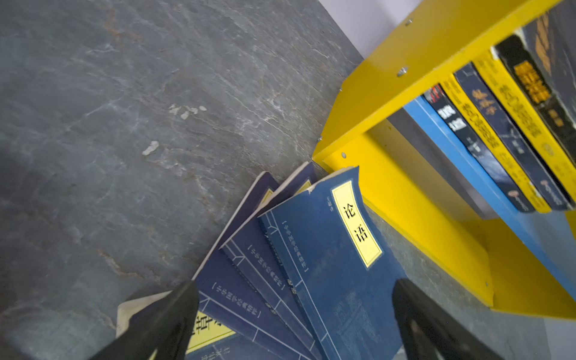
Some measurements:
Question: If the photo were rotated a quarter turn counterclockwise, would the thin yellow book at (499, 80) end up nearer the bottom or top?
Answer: top

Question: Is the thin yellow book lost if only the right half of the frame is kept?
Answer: no

